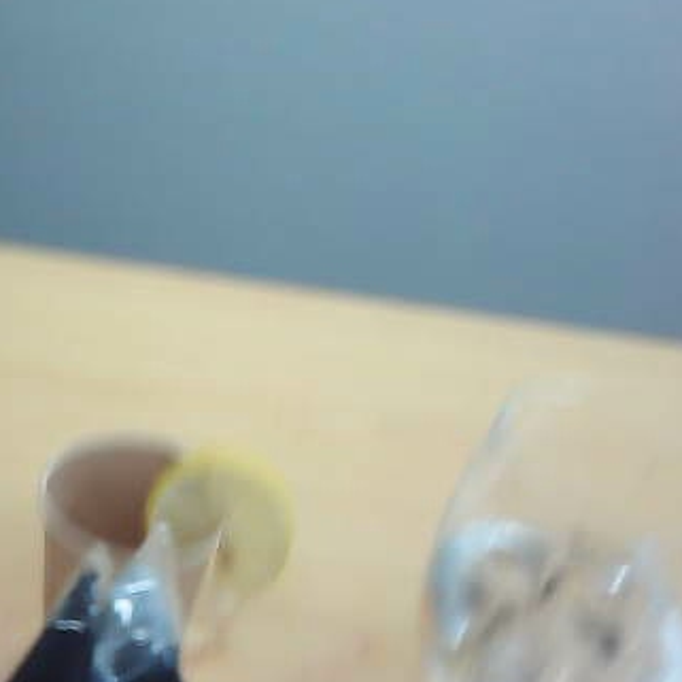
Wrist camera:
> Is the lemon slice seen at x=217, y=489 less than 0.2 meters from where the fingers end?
No
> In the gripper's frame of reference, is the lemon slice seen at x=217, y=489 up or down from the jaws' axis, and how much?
It's 0.190 meters down in the gripper's frame.
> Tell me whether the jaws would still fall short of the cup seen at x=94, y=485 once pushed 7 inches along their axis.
Yes
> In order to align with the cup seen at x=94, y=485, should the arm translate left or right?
Left, no doubt.
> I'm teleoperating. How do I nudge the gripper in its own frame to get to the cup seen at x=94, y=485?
Go 0.039 meters left, 0.217 meters down and 0.243 meters forward.
